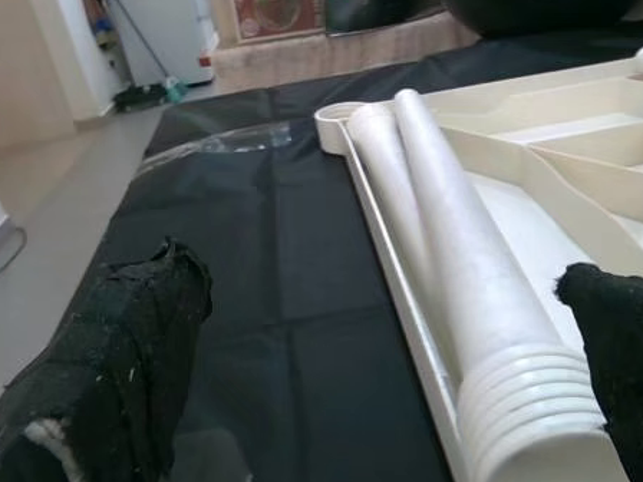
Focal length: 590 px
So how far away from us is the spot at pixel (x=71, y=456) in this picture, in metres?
0.064 m
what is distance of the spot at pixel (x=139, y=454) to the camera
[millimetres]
76 mm
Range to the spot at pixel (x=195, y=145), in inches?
26.4 in
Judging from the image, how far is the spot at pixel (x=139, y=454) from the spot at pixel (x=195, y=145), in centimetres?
62.2 cm
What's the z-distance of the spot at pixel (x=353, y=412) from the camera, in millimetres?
282 mm
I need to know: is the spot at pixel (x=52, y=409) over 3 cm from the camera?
yes
